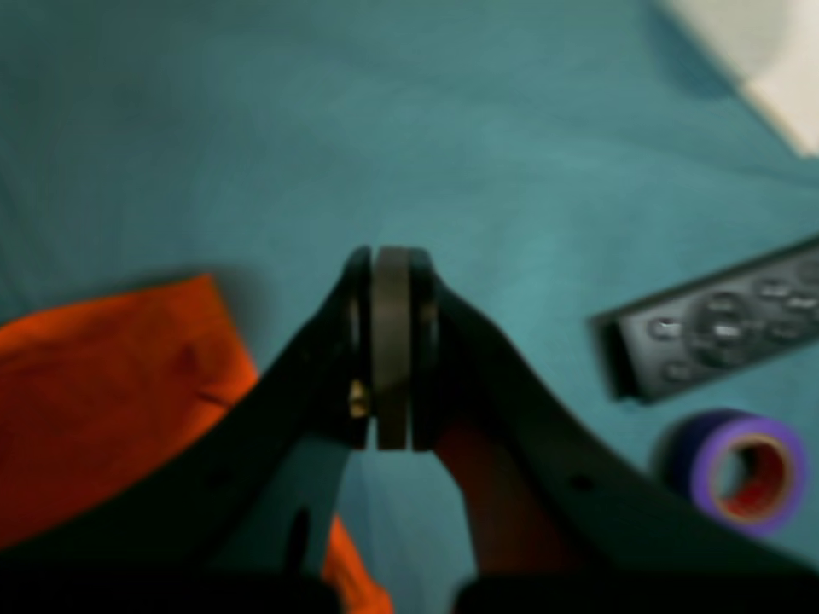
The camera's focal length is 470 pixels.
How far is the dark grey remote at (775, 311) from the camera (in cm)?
19.2
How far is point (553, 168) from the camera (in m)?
0.18
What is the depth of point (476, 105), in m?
0.18
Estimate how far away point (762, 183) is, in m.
0.20
